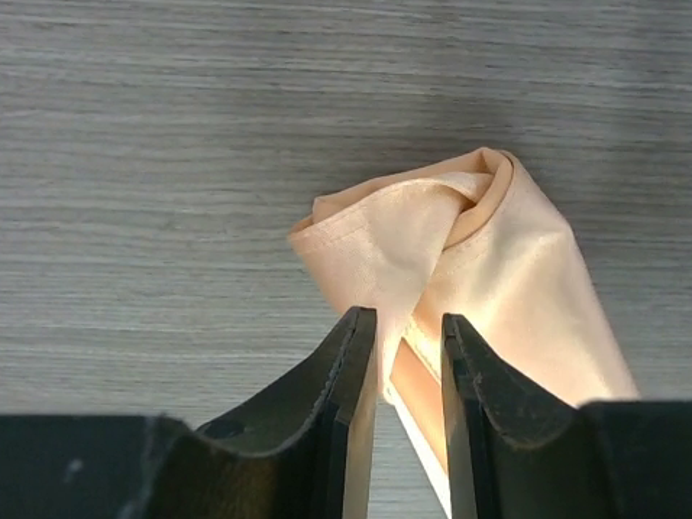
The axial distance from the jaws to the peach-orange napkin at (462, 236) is 29mm.
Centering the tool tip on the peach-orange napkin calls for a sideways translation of 16mm right.
